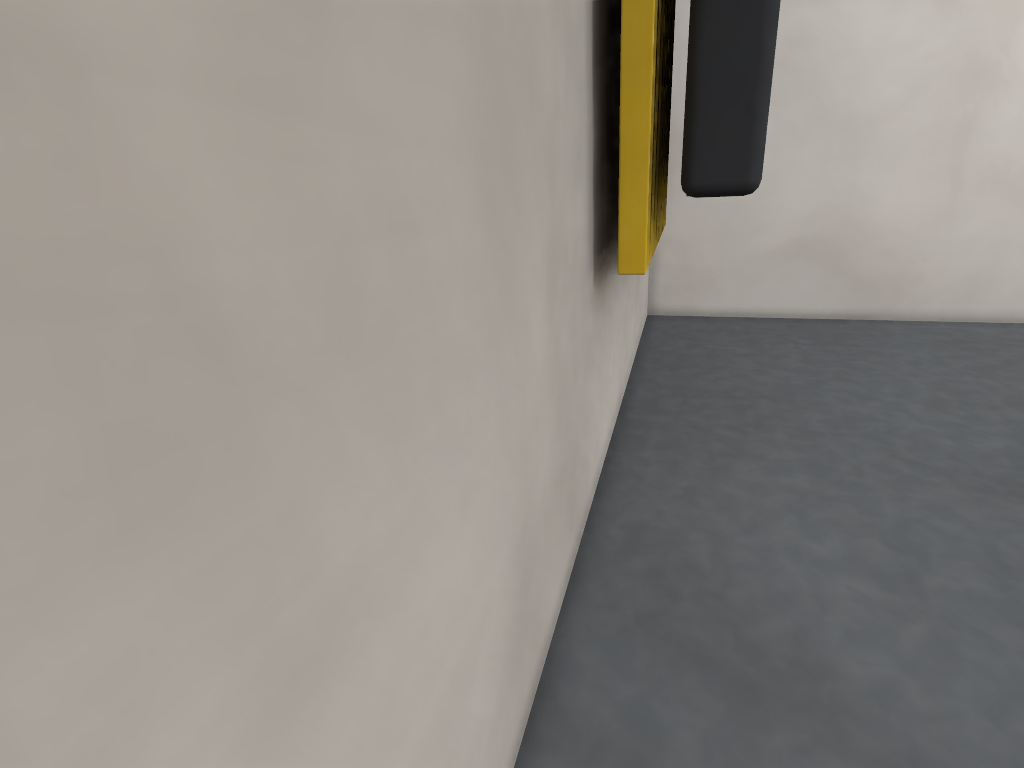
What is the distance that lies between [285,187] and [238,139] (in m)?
0.02

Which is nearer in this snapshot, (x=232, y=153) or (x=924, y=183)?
(x=232, y=153)

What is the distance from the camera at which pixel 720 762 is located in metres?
0.54

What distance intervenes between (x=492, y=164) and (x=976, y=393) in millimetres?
1413

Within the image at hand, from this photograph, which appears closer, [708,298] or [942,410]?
[942,410]

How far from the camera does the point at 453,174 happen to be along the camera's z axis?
1.076 ft

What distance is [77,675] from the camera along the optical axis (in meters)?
0.14

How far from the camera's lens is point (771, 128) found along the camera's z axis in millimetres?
1717

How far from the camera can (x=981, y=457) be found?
1.02 metres

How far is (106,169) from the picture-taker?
0.441 feet

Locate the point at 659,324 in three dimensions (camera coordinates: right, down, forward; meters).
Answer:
(0.517, -0.208, 1.929)

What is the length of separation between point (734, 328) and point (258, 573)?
1.86 meters

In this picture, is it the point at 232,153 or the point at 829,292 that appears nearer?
the point at 232,153

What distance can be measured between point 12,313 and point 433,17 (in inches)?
10.18

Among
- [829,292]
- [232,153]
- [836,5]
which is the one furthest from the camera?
[829,292]

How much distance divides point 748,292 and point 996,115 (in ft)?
2.58

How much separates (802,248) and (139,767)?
2.05 m

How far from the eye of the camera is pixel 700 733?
57.0 centimetres

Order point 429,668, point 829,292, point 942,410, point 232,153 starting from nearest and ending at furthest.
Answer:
point 232,153
point 429,668
point 942,410
point 829,292

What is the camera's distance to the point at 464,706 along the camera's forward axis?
1.316ft

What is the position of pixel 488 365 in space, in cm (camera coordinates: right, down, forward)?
(-1.7, -1.4, 40.7)

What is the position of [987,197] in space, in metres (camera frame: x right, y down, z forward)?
(1.402, -0.550, 1.624)

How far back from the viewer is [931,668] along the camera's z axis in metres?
0.62
